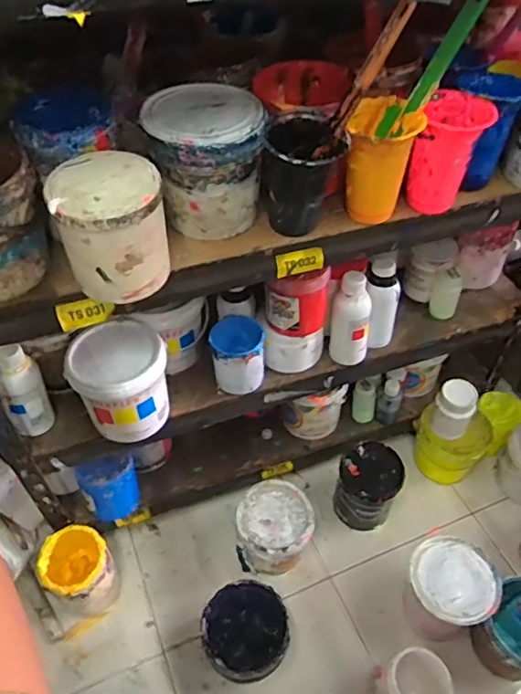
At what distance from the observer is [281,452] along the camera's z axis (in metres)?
0.996

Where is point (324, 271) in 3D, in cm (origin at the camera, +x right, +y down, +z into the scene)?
(8.3, -9.7, 71.0)

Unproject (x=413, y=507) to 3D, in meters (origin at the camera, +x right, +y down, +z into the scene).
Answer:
(0.277, 0.290, 0.998)

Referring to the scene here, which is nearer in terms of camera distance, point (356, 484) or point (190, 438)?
point (356, 484)

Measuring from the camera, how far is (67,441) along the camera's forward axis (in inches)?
30.69

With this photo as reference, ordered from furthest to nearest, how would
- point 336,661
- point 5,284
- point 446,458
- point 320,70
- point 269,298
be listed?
1. point 446,458
2. point 336,661
3. point 269,298
4. point 320,70
5. point 5,284

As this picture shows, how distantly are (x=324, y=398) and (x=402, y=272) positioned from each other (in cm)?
25.0

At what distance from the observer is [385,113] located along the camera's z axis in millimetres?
595

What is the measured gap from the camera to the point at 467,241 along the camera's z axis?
855 mm

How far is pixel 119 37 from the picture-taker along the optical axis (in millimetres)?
656

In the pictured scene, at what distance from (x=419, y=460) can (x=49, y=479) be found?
25.92 inches

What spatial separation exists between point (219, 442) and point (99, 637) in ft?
1.210

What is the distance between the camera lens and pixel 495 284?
0.927 m

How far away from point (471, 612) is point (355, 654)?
0.668 ft

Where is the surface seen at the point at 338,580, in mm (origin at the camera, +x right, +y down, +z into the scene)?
(131, 391, 924)

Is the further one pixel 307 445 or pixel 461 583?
pixel 307 445

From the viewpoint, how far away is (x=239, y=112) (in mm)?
569

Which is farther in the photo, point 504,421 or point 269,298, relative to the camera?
point 504,421

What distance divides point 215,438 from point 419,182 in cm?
59.3

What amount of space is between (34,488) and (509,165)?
0.768 metres

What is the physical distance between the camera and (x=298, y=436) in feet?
3.314

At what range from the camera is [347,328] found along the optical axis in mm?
794

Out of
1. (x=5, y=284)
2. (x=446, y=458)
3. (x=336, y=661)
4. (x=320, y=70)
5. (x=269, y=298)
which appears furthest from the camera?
(x=446, y=458)
